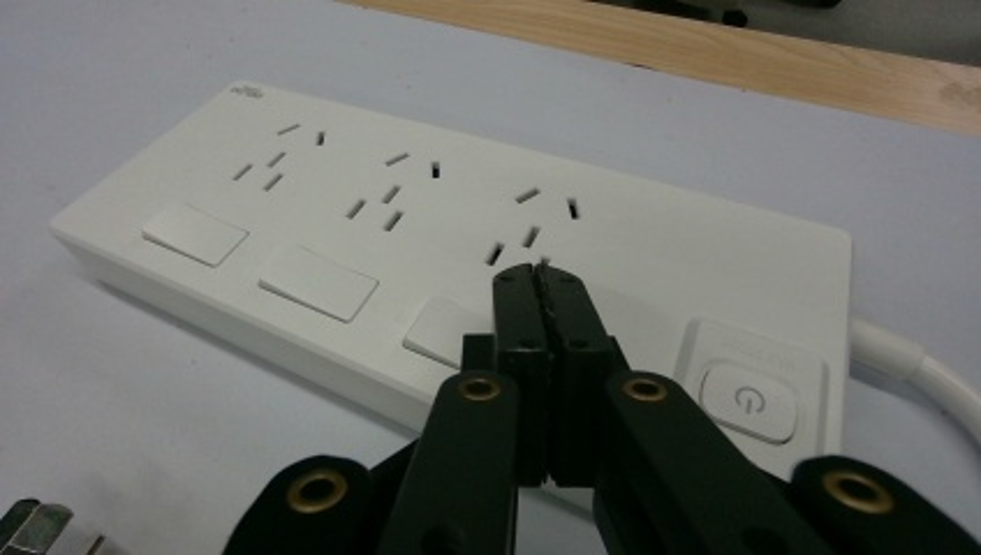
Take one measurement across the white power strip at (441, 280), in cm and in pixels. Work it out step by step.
Real size ≈ 21.0 cm
Edges: (89, 194), (844, 380)
Size in pixels = √((844 - 89)² + (380 - 194)²) = 778 px
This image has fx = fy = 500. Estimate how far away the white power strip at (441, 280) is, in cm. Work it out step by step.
Distance from the camera = focal length · real size / size in pixels = 500 · 21.0 / 778 = 13.5 cm
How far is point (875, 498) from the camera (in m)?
0.05
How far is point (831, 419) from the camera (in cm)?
9.9
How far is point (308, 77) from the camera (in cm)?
23.8
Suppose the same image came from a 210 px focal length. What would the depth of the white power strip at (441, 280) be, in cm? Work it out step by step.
Distance from the camera = focal length · real size / size in pixels = 210 · 21.0 / 778 = 5.7 cm
